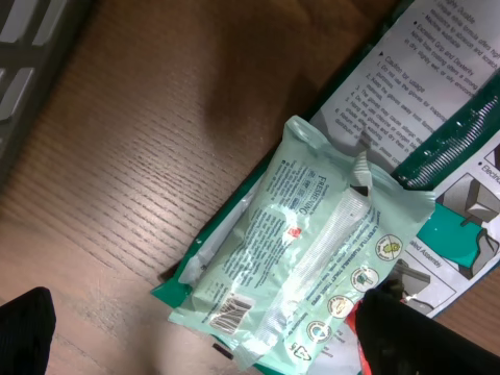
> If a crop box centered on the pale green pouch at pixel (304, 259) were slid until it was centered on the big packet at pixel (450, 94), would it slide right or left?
Right.
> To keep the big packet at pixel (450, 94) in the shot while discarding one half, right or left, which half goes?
Left.
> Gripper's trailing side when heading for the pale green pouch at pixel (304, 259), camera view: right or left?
Left.
